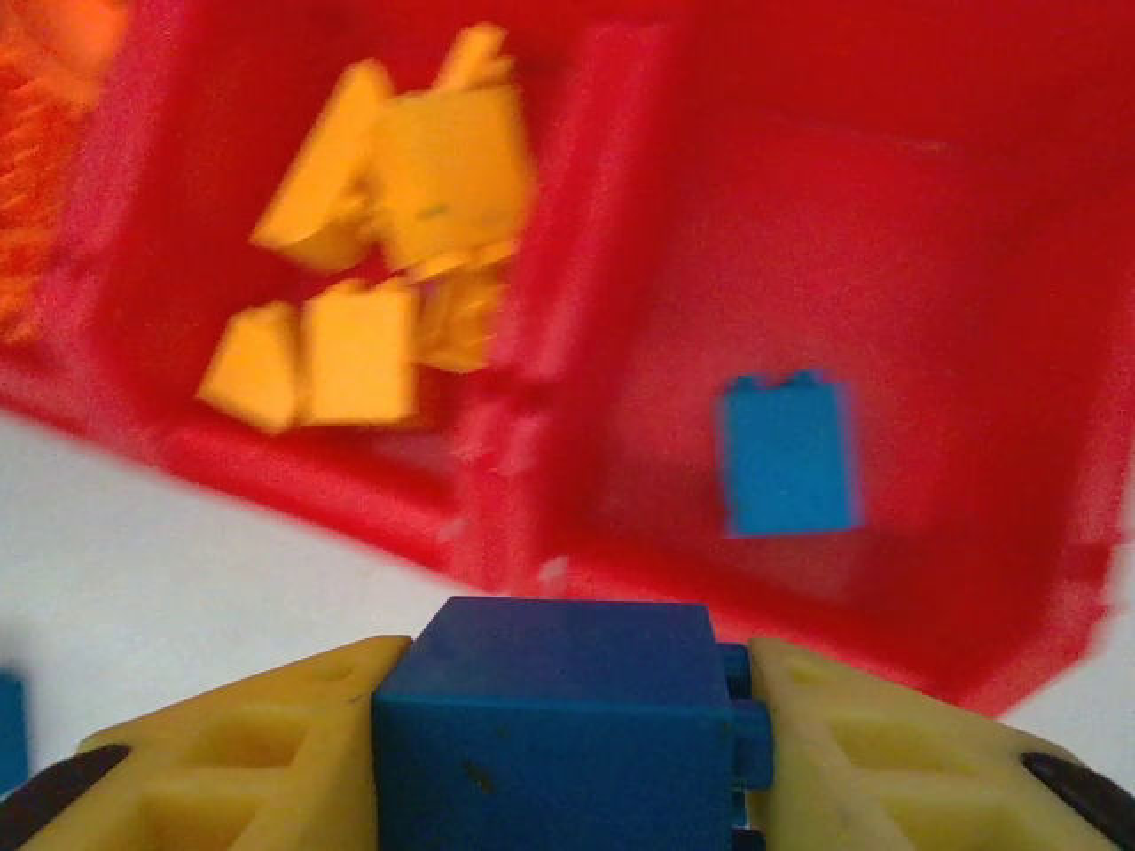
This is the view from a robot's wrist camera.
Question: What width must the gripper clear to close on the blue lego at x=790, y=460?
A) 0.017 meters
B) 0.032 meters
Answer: B)

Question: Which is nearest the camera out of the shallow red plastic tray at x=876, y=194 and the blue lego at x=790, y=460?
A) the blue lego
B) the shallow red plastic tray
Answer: A)

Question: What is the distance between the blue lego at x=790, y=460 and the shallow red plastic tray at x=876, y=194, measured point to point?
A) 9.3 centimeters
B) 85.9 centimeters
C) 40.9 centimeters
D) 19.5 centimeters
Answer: A)

